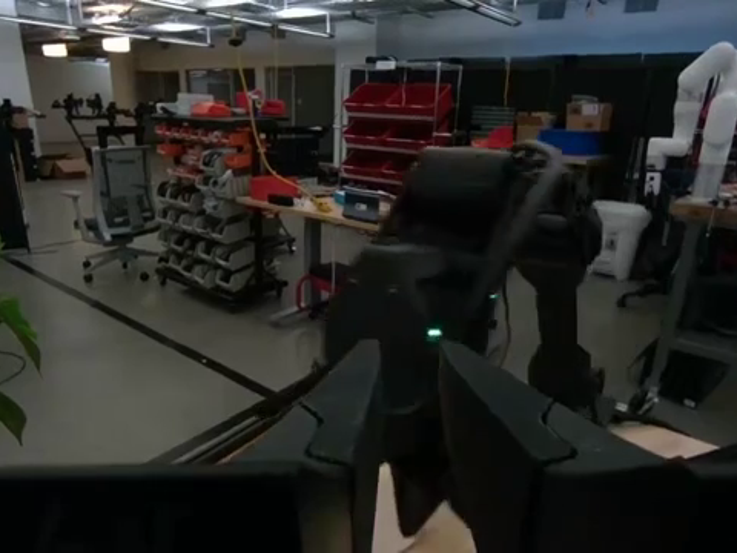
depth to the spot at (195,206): 129.8 inches
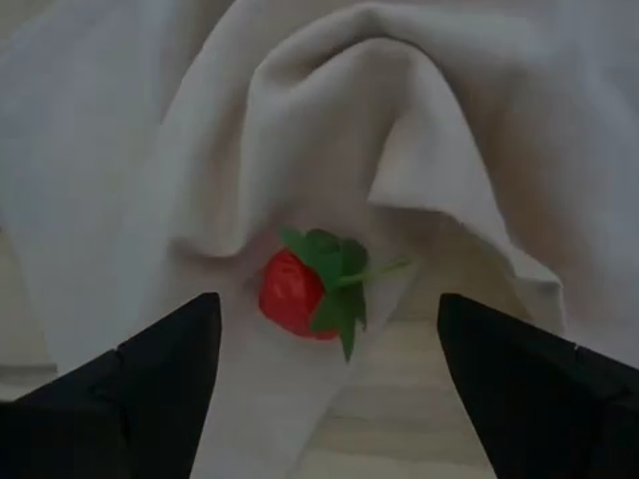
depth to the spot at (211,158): 4.8 inches
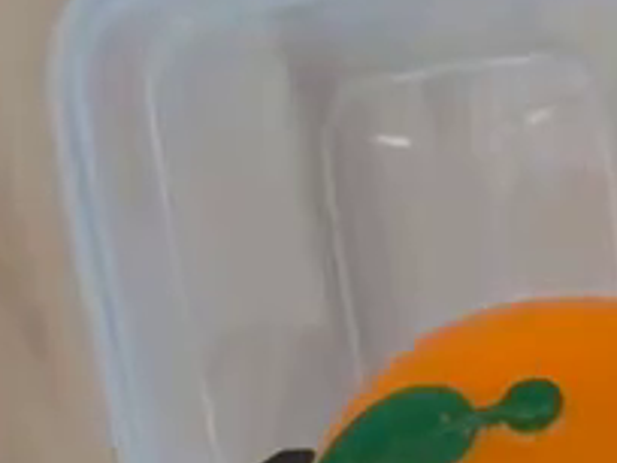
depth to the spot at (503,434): 3.1 inches
